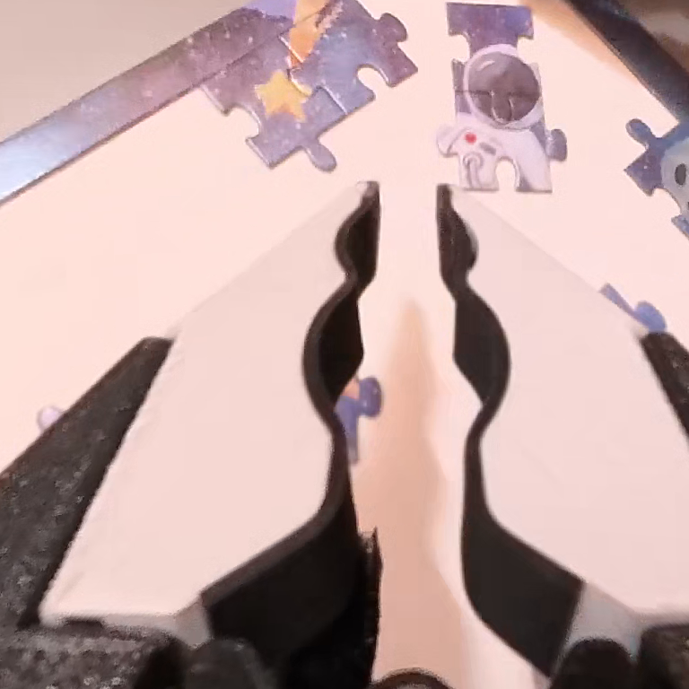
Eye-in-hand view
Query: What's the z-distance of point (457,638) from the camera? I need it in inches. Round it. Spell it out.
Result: Seven inches
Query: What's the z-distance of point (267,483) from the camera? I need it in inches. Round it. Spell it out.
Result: Three inches
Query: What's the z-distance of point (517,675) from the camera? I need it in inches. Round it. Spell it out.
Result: Seven inches
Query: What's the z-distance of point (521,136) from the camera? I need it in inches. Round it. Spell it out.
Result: Eight inches
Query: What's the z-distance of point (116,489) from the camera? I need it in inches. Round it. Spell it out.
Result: Three inches
